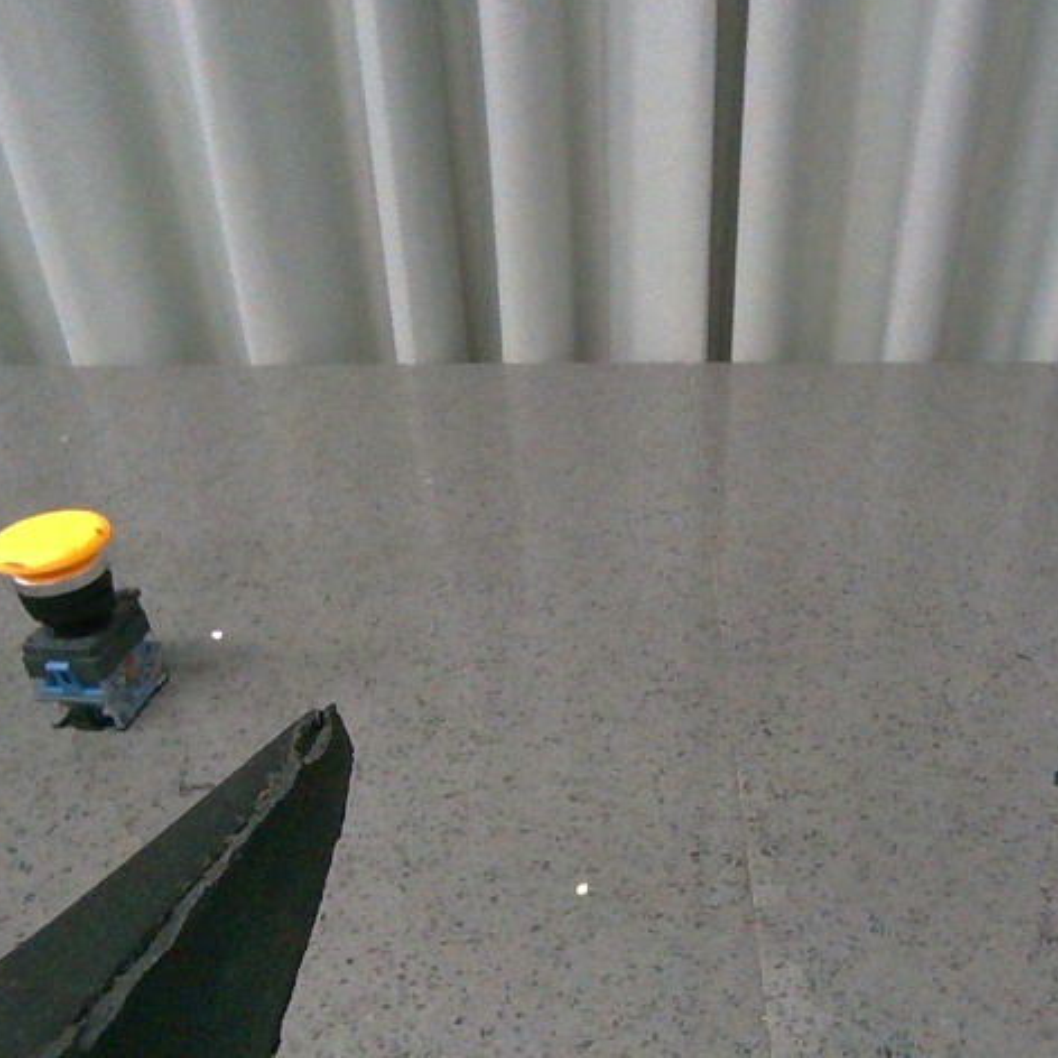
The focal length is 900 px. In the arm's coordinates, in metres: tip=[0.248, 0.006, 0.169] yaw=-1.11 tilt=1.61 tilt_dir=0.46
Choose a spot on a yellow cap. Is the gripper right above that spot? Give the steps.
Yellow cap: pixel (50, 548)
Where the gripper would land: below the image
Offset right in the image ≈ -0.203 m
Offset up in the image ≈ 0.185 m
Image right, in the arm's axes = (cos(yaw), sin(yaw)) = (cos(-1.11), sin(-1.11)) = (0.445, -0.896)
Image up, in the arm's axes = (-sin(yaw), cos(yaw)) = (0.896, 0.445)
Move = offset right * image right + offset up * image up = -0.203 * (0.445, -0.896) + 0.185 * (0.896, 0.445) = (0.075, 0.264) m
Goal = tip + move = (0.248, 0.006) + (0.075, 0.264) = (0.323, 0.270) m
Length of the move = sqrt(0.075^2 + 0.264^2) = 0.274 m
Lined up (within 0.02 m)? 0.274 >= 0.02, so no
